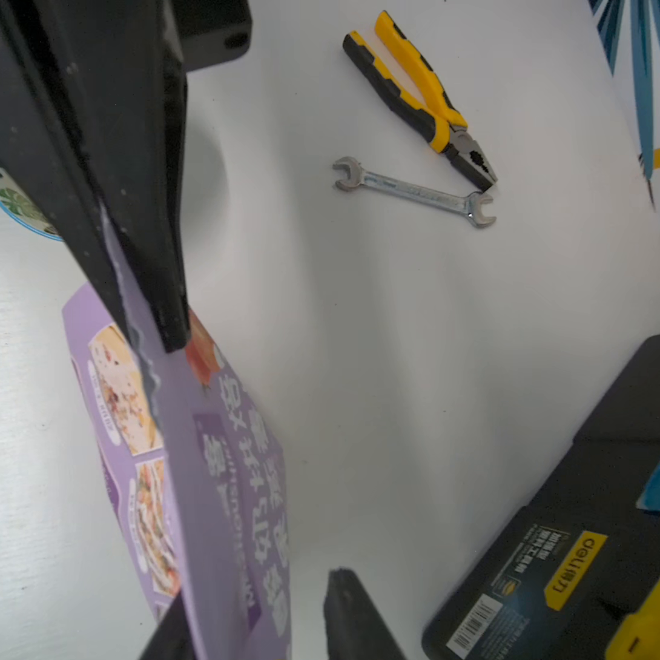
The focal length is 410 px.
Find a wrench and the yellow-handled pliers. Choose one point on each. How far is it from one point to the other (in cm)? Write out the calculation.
Wrench: pixel (359, 177), depth ≈ 34.4 cm
Yellow-handled pliers: pixel (435, 119), depth ≈ 35.3 cm
Difference across the image ≈ 8.5 cm
Depth difference = 35.3 - 34.4 = 0.9 cm
Distance = √(difference across the image² + depth difference²) = √(8.5² + 0.9²) = 8.5 cm
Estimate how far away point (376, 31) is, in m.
0.375
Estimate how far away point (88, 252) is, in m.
0.088
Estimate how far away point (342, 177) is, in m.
0.348
